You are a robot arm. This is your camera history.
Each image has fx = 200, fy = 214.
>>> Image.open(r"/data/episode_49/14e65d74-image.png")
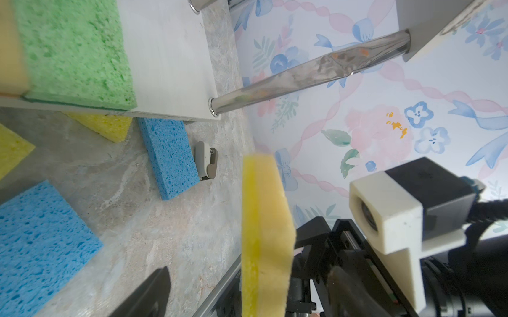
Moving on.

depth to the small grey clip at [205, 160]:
14 inches
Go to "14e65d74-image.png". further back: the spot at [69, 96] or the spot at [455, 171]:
the spot at [455, 171]
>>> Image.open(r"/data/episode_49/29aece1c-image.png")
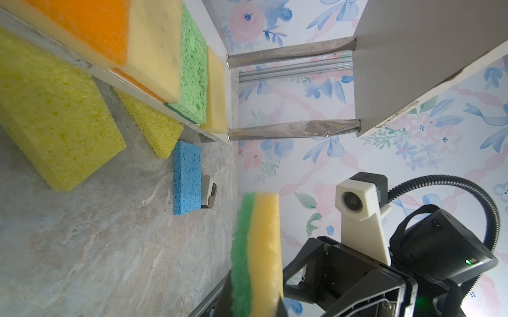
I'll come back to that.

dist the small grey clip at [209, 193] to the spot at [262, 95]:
22 inches
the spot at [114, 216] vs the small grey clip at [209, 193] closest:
the spot at [114, 216]
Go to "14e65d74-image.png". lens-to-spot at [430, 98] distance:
21 inches
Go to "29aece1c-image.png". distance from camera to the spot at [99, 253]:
8 inches
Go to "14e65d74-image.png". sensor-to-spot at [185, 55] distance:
11 inches
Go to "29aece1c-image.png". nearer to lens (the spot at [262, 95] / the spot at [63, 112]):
the spot at [63, 112]
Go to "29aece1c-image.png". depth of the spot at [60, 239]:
7 inches
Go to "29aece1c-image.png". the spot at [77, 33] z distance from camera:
4 inches
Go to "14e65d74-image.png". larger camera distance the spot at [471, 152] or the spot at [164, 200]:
the spot at [471, 152]
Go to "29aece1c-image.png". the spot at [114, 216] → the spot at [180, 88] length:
6 inches
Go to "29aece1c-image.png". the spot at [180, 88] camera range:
9 inches
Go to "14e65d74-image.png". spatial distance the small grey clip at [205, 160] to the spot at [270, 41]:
20 inches
